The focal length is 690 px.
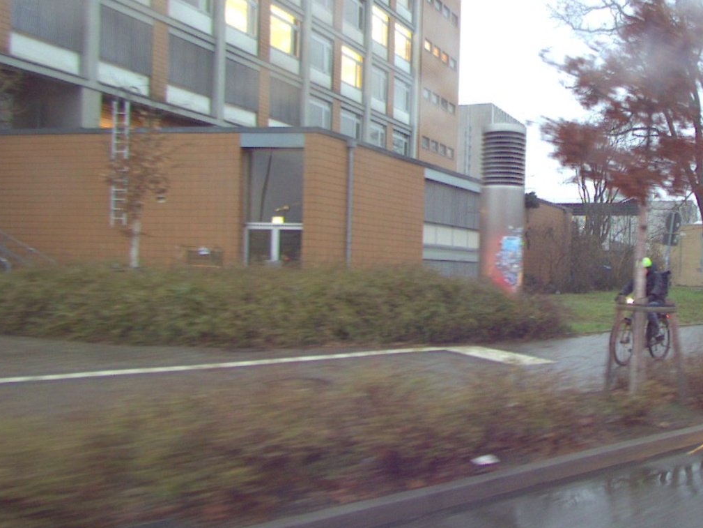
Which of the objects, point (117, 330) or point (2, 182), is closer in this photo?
point (117, 330)

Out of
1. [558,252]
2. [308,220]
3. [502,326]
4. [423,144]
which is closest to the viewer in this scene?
[502,326]

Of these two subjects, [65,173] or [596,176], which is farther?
[65,173]

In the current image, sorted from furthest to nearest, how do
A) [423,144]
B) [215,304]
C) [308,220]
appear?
1. [423,144]
2. [308,220]
3. [215,304]

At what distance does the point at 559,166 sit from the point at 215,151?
595 inches

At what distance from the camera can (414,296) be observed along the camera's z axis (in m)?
12.6

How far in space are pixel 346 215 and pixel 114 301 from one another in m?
9.45

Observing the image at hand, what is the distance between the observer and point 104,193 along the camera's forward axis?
2311 cm

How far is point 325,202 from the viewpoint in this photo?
20.3 meters

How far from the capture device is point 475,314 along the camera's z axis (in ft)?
42.1

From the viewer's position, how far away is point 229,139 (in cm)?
2117

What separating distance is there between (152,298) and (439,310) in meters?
4.97

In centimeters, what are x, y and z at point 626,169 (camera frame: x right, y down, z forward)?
(277, -92, 668)

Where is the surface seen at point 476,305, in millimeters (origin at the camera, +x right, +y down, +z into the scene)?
(2323, 746, 12663)

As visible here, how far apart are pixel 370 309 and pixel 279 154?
11074mm

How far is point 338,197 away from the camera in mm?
20733

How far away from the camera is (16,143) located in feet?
80.8

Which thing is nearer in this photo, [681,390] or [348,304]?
[681,390]

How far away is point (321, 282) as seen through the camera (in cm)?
1276

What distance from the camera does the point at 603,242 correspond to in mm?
40240

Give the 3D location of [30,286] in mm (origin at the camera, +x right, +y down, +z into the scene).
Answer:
(-5672, 394, 13562)

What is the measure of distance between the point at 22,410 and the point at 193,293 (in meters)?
5.78

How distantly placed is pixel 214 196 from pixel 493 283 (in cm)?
1060
